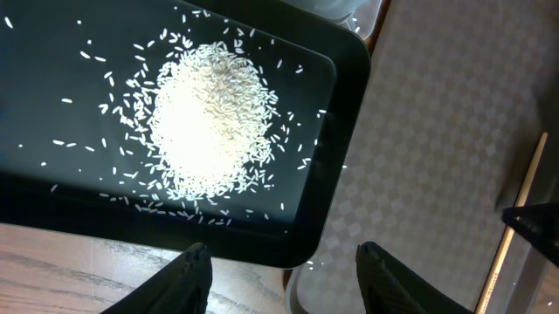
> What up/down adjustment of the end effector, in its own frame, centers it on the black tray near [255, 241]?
Down 4.0 inches
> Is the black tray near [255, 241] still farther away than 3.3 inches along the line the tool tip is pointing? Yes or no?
Yes
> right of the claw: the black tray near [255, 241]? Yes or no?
No
